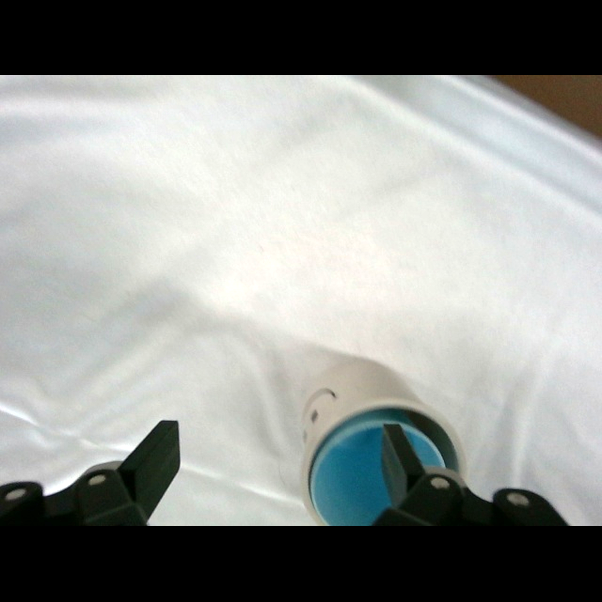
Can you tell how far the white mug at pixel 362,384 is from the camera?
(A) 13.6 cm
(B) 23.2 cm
(B)
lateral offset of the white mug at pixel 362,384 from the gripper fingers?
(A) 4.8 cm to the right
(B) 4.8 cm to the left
(A)
